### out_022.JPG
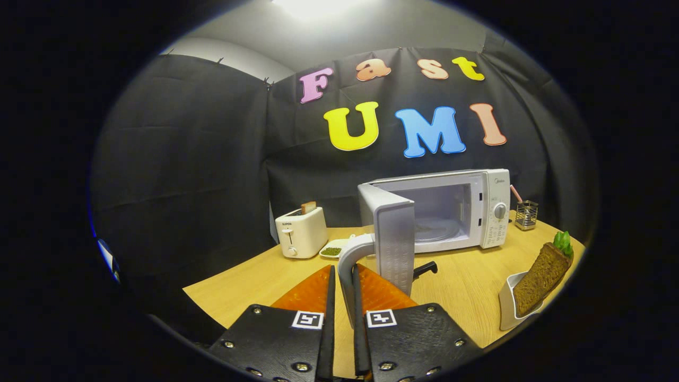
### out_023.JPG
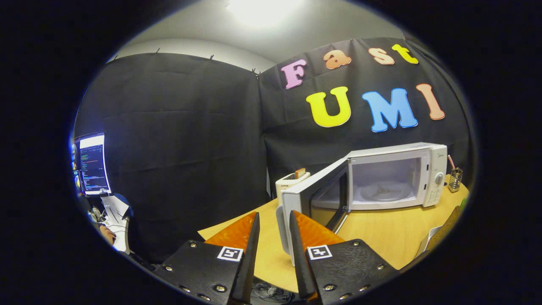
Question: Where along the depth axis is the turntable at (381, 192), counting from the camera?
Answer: Maybe 447 millimeters.

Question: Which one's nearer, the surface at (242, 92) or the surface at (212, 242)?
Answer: The surface at (212, 242) is closest.

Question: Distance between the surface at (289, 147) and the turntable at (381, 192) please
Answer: ~756 millimeters

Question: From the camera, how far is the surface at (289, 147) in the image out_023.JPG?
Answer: It's 1065 millimeters away.

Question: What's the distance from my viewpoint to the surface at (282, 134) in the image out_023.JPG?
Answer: Maybe 1088 millimeters.

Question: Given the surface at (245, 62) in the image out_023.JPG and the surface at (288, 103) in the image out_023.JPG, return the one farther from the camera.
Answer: The surface at (245, 62) in the image out_023.JPG is the farther one.

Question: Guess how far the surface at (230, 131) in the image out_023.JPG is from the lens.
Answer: It's roughly 944 millimeters from the lens.

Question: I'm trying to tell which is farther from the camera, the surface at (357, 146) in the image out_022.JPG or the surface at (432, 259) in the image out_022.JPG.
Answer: Looks like the surface at (357, 146) in the image out_022.JPG.

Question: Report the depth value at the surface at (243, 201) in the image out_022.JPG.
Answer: Somewhere near 856 millimeters.

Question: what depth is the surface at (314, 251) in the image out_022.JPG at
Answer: 550 millimeters.

